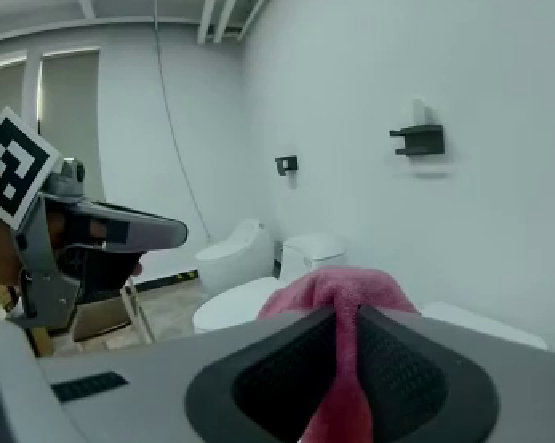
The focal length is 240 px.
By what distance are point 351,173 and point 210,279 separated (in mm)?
1429

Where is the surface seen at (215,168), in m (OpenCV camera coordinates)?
(-0.695, -0.563, 2.689)

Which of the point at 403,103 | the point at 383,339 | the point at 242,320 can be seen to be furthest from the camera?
the point at 242,320

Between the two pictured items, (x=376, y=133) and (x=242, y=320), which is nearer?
(x=376, y=133)

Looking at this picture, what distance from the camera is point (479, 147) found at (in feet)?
1.706

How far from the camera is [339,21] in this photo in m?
0.940

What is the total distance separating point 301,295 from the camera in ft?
0.395

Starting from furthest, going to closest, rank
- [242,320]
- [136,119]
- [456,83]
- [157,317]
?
[136,119]
[157,317]
[242,320]
[456,83]

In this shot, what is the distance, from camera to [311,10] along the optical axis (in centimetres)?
113.7

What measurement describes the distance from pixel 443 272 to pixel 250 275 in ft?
5.158

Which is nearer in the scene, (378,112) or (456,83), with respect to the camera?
(456,83)

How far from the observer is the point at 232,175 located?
108.12 inches

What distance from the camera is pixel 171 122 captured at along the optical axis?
2.494m

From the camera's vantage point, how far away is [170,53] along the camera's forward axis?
92.43 inches

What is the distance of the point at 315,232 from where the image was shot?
1.648 metres

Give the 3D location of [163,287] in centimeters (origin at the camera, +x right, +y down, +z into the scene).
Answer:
(-126.2, 71.9, 269.4)

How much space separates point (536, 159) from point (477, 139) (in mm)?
185

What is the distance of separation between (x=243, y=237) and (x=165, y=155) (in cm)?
126.8

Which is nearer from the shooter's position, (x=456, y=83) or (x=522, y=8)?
(x=522, y=8)

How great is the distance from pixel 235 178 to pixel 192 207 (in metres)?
0.561

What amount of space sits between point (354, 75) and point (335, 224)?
0.820 m

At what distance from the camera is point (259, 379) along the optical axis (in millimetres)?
72

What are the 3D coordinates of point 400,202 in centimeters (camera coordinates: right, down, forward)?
(48.7, -7.2, 87.8)
